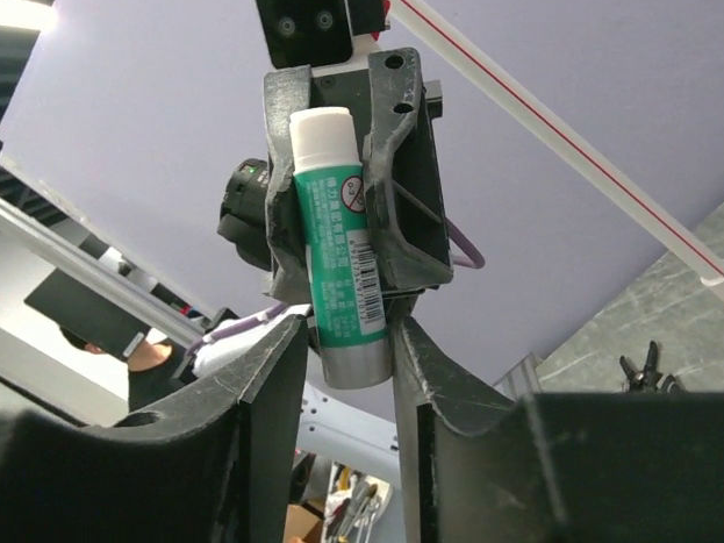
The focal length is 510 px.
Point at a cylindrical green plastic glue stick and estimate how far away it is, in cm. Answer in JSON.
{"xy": [341, 261], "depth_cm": 12.7}
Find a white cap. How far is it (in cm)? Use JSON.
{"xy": [321, 127], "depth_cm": 13.4}
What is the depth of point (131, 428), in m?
0.068
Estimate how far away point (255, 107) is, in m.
0.721
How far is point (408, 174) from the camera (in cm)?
20.1
